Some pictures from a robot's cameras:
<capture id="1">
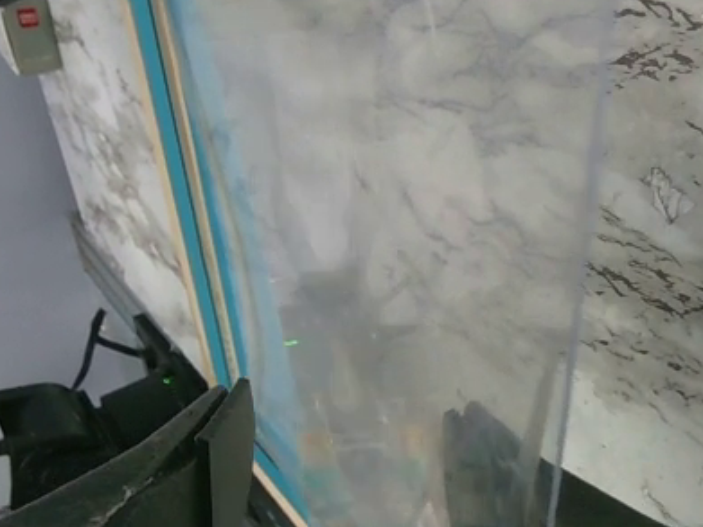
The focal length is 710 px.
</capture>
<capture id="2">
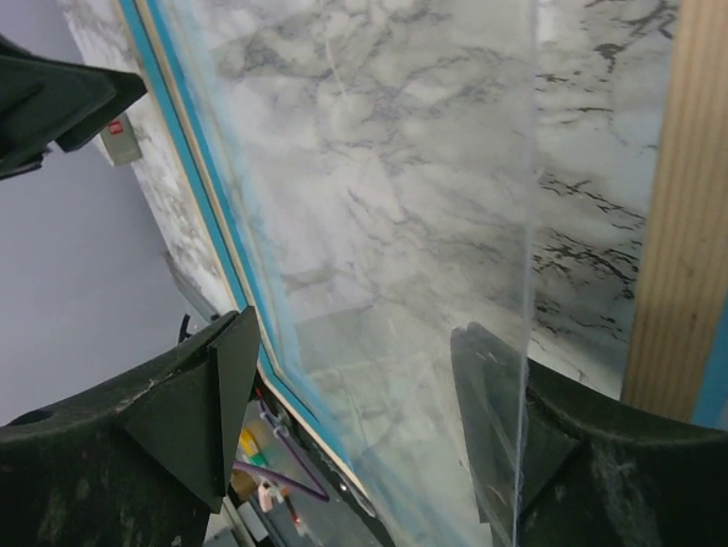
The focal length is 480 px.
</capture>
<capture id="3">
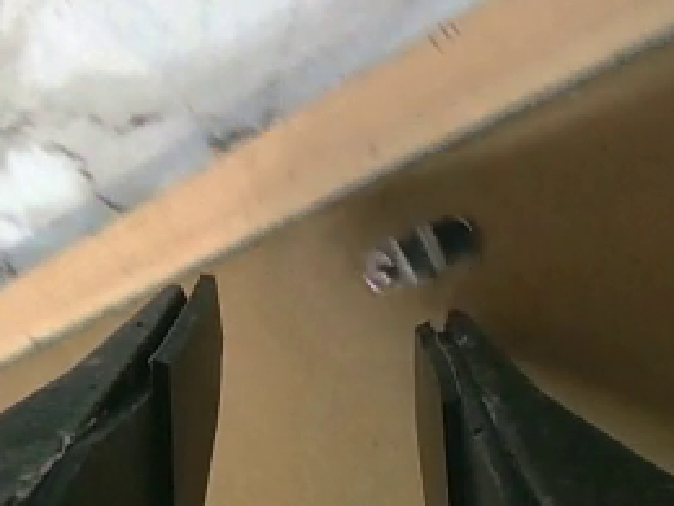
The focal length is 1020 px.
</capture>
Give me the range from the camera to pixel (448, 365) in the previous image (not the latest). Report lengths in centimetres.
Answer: It's roughly 20.1cm from the lens.
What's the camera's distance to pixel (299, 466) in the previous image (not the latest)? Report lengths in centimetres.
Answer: 60.5cm, roughly.
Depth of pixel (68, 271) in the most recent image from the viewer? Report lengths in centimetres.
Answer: The depth is 19.7cm.
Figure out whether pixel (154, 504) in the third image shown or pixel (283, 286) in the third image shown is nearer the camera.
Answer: The nearer one is pixel (154, 504) in the third image shown.
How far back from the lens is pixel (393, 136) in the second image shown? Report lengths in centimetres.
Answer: Close to 16.2cm.
